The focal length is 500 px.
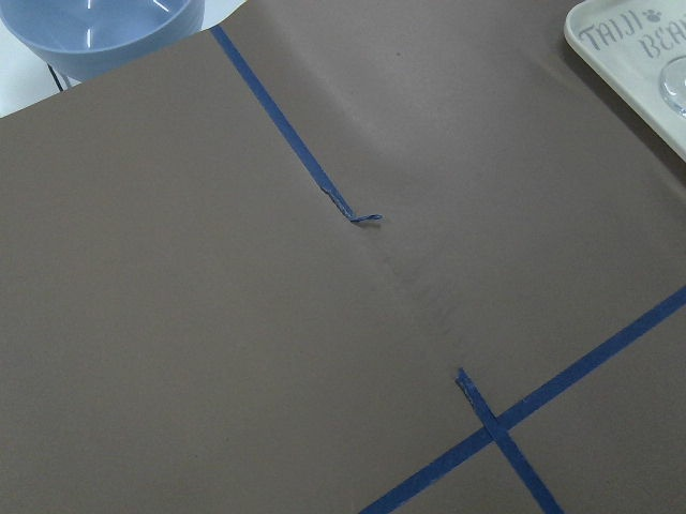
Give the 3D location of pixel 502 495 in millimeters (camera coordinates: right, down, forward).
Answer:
(93, 139, 294)

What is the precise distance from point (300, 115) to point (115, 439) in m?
0.27

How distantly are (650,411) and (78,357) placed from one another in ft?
1.21

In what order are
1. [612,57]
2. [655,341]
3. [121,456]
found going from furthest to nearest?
1. [612,57]
2. [655,341]
3. [121,456]

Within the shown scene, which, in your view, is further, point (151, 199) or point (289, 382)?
point (151, 199)

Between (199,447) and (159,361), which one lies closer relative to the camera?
(199,447)

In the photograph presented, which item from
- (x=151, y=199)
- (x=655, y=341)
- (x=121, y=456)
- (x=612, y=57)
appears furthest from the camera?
(x=612, y=57)

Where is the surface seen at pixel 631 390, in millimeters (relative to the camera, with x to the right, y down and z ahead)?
(183, 83, 316)

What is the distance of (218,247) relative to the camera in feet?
1.18

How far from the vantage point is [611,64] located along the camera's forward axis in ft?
1.37

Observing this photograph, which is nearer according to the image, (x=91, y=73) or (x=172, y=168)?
(x=172, y=168)

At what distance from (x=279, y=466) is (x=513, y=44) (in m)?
0.39

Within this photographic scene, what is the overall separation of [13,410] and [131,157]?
197mm

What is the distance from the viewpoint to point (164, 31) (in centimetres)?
44.9

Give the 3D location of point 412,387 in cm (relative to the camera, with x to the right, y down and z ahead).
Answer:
(4.4, 8.2, 31.9)

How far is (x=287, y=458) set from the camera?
0.996 ft

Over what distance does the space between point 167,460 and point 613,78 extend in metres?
0.44

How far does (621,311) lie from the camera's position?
33.7 cm

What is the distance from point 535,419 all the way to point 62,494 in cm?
29.1

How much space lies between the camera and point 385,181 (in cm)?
37.9

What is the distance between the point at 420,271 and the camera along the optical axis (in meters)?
0.35

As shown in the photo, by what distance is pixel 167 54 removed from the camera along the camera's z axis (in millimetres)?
432

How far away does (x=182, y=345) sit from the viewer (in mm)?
332
